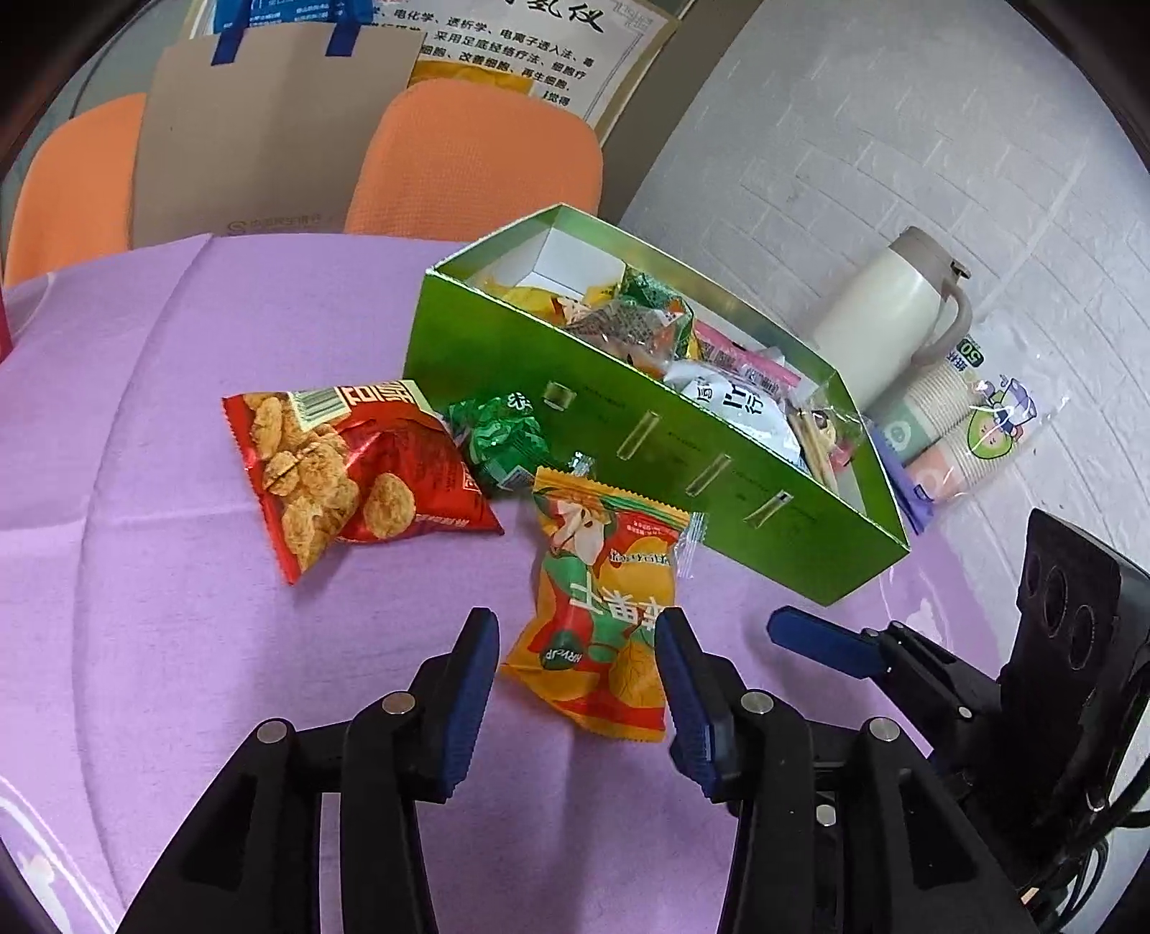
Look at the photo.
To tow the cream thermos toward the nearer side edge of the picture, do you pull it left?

No

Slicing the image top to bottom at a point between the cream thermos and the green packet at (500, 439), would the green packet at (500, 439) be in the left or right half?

Left

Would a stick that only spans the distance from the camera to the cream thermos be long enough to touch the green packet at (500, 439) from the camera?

Yes

